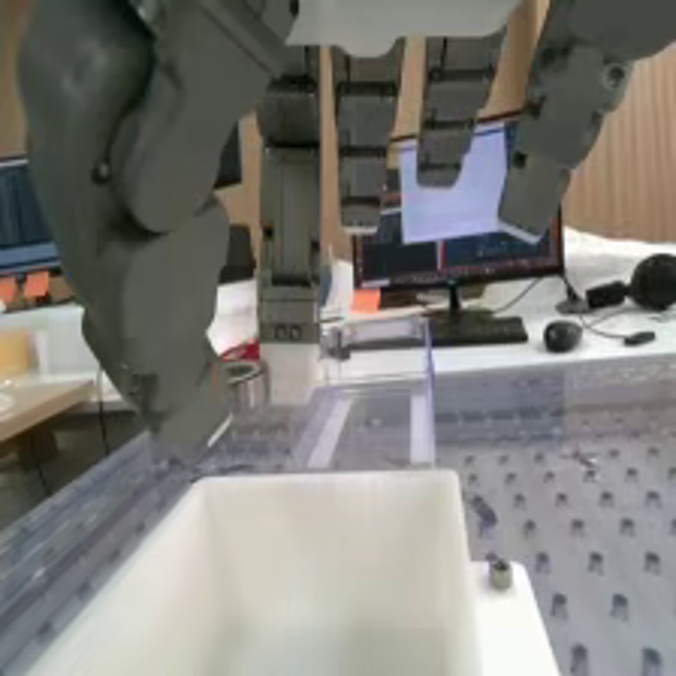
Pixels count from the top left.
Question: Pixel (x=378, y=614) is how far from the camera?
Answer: 16.7 cm

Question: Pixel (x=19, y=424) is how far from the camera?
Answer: 69.6 cm

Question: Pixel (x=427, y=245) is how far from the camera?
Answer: 108.9 cm

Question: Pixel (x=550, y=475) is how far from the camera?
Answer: 27.1 cm

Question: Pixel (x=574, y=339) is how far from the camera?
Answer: 75.3 cm

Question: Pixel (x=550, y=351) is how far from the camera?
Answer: 76.6 cm

